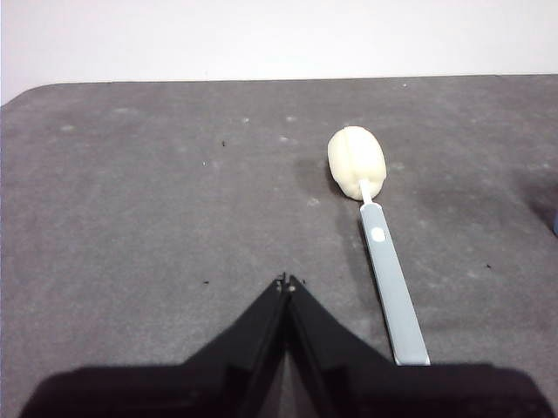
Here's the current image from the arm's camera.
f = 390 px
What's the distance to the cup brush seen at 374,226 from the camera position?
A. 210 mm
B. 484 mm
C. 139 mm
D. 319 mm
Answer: D.
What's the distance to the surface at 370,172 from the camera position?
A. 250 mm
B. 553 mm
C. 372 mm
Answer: C.
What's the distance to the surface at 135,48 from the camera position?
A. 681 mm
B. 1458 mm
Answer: A.
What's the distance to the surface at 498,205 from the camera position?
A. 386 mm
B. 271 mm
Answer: A.
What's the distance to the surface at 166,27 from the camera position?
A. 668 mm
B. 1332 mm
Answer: A.
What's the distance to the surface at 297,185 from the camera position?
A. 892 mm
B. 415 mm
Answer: B.
